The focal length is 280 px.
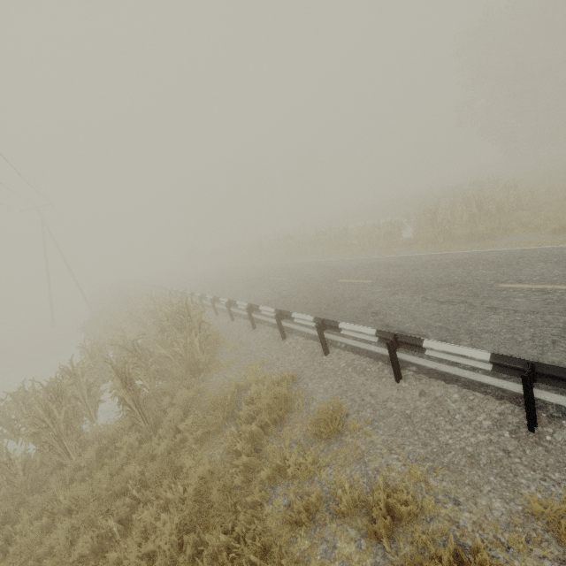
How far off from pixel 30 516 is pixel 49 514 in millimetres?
633

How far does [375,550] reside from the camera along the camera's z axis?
3053mm

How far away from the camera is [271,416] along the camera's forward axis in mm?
5258

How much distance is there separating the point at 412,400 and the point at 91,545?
5376 millimetres

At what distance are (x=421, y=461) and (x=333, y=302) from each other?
20.9ft

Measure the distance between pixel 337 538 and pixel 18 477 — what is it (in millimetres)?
6103

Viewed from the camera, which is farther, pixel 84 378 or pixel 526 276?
pixel 84 378

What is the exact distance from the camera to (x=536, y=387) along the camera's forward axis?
13.7 feet

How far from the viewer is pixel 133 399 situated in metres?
6.27

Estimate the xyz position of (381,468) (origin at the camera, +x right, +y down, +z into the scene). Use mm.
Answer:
(1360, 2555, 3902)

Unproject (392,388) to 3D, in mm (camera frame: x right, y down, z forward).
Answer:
(2052, 1985, 5316)

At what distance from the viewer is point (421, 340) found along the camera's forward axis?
196 inches

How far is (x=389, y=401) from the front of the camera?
16.5 ft

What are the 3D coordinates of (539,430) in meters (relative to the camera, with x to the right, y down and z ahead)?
(3.35, 1.92, 3.70)

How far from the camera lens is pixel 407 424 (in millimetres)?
4461

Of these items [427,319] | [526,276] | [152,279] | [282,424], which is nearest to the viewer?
[282,424]

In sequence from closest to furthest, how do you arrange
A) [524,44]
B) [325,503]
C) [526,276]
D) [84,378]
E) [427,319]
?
[325,503], [427,319], [526,276], [84,378], [524,44]

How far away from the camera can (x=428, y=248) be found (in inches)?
539

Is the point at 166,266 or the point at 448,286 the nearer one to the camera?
the point at 448,286

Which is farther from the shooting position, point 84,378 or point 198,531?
point 84,378
